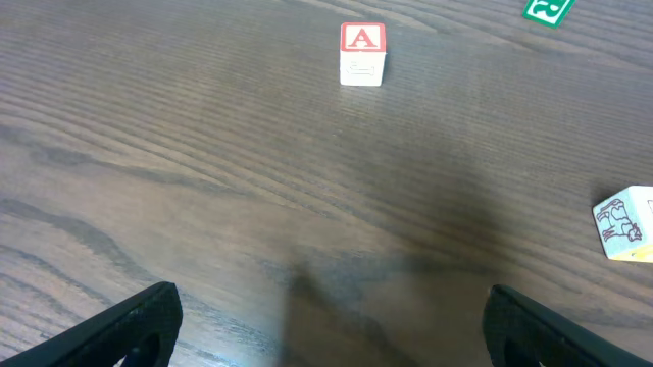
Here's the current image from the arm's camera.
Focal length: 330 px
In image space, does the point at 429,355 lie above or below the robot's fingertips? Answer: below
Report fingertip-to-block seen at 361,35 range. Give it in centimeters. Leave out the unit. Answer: 18.6
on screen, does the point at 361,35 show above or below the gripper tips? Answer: above
